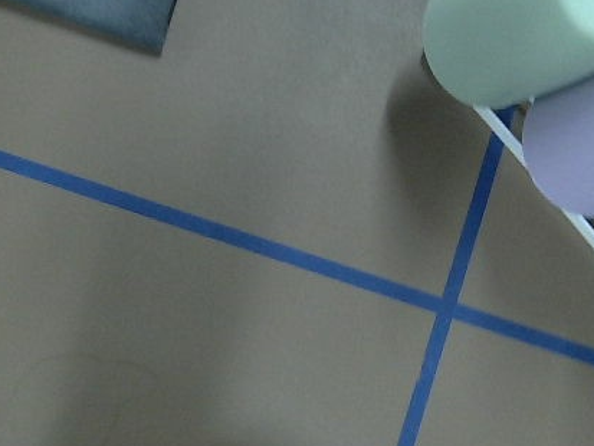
What's the camera's distance to the spot at pixel 45,367? Round it. Spell it out.
Answer:
thirty-nine centimetres
What depth does the camera see the spot at pixel 275,105 at? Round it. Spell it out.
Answer:
forty-one centimetres
Find the depth of the spot at pixel 88,97. Round it. Spell it out.
Answer:
forty-one centimetres
Give the depth of the spot at pixel 189,353 relative to the camera. Round it. Spell it out.
Answer:
forty centimetres
The spot at pixel 69,5 — depth? Round it. Spell it out.
Answer:
forty centimetres
how far away is the spot at pixel 0,56 from the camera in this shot
Round it. Spell it out.
Answer:
forty-one centimetres
So how far away from us is the spot at pixel 258,318 in this picture? Round it. Spell it out.
Answer:
forty centimetres
